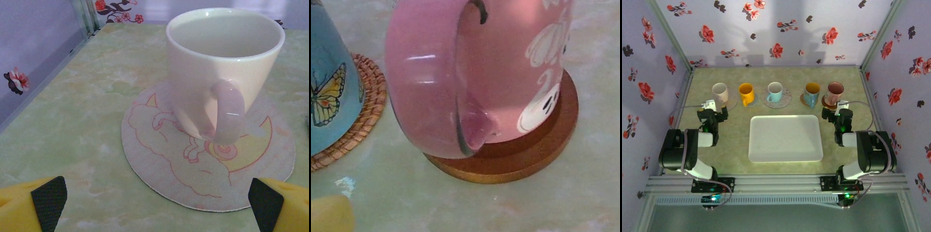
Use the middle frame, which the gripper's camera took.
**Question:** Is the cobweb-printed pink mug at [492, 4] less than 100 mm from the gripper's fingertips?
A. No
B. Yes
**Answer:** B. Yes

